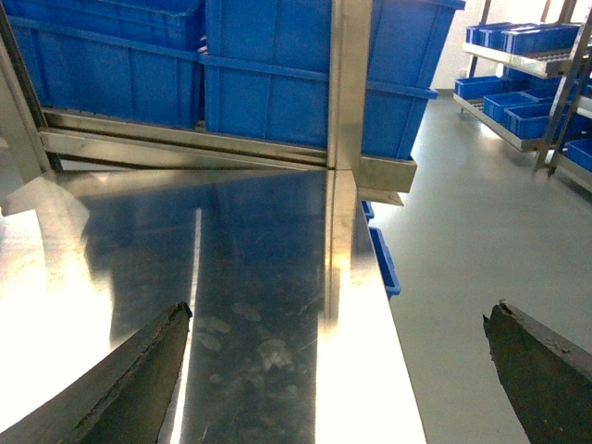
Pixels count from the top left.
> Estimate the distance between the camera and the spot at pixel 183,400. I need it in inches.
About 12.0 inches from the camera.
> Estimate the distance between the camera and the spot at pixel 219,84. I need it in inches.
About 29.3 inches from the camera.
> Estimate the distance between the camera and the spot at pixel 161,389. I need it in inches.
About 3.5 inches from the camera.
